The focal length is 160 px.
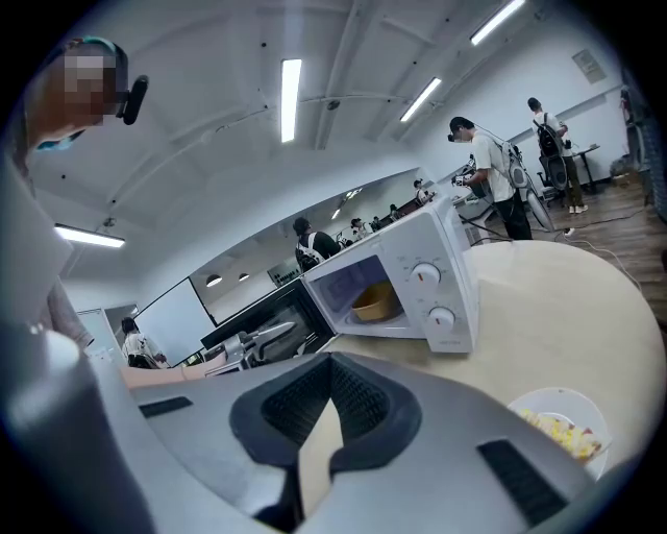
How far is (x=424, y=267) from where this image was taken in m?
0.19

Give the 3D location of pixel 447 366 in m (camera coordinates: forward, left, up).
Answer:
(0.210, -0.194, -0.162)

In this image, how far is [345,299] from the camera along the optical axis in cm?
59.2

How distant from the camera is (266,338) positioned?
273 millimetres

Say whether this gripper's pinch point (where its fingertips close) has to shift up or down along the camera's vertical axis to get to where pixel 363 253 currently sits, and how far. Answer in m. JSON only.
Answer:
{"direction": "up", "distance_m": 0.087}

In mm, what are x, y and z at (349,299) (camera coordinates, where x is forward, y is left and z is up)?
(599, -60, -109)

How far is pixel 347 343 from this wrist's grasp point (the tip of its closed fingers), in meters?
0.40

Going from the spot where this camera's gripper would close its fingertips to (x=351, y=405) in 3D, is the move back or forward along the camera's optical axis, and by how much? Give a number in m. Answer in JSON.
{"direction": "back", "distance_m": 0.029}

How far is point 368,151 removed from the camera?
3.42 metres

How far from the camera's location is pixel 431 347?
24.2cm

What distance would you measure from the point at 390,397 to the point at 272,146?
12.200 feet

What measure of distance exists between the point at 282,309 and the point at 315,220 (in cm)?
392.4

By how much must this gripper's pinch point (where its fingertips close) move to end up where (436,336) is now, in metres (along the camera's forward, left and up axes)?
(0.119, -0.178, -0.055)

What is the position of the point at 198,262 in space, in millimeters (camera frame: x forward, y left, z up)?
(2445, 2570, 178)

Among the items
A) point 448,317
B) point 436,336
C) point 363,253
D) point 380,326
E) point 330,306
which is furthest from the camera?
point 330,306

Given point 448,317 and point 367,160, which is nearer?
point 448,317

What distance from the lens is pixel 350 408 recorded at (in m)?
0.08

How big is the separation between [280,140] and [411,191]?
4.04m

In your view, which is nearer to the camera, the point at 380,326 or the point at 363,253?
the point at 363,253

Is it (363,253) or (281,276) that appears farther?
(281,276)

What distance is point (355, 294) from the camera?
62.4cm

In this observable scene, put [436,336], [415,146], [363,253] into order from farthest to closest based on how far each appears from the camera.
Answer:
1. [415,146]
2. [363,253]
3. [436,336]

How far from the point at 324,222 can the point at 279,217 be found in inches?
60.19

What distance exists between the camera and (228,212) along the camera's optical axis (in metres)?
2.61

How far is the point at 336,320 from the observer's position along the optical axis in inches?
20.42

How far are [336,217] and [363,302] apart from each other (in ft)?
13.58

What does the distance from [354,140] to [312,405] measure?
475.5 centimetres
